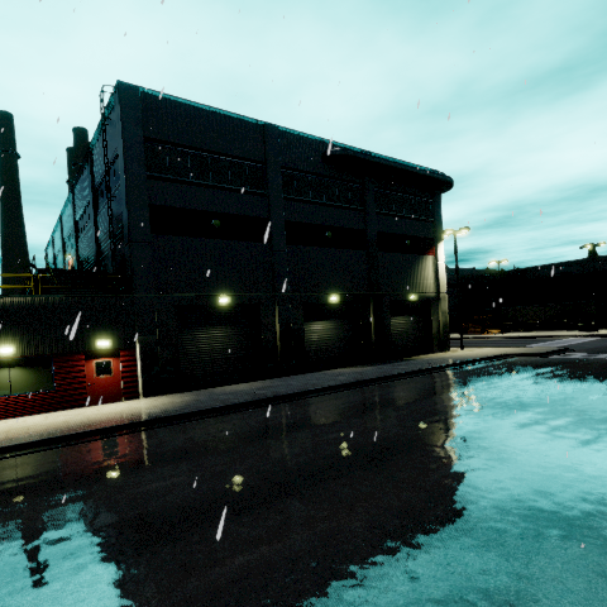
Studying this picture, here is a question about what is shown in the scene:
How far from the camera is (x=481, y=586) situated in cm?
452

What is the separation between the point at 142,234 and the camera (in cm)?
1945

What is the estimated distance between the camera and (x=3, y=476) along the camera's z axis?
371 inches

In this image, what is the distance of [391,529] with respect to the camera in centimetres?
592

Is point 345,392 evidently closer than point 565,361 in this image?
Yes

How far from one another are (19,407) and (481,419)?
17.4m

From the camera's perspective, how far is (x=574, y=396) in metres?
14.5

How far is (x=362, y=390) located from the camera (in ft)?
61.5

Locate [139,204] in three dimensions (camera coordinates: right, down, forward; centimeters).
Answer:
(-784, -467, 1952)

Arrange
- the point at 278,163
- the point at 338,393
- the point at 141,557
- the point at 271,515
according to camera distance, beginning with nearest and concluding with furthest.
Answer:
the point at 141,557 < the point at 271,515 < the point at 338,393 < the point at 278,163

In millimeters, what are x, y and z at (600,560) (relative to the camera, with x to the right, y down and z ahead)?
(3674, 3204, 4891)

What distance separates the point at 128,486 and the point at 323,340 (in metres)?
18.8

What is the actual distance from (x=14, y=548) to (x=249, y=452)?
17.3 ft

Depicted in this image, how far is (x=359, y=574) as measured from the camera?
485 cm

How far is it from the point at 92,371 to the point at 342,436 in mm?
12524

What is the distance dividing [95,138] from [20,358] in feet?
48.0

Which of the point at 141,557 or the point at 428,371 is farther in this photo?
the point at 428,371

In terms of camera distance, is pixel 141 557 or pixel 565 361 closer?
pixel 141 557

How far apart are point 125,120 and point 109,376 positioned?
39.4 feet

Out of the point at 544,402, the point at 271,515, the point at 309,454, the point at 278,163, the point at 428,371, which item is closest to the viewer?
the point at 271,515

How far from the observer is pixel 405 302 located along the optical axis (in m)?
31.6

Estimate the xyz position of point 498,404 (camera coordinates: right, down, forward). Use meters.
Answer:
(6.79, 3.54, 14.04)

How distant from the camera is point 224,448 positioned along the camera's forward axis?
10673 millimetres
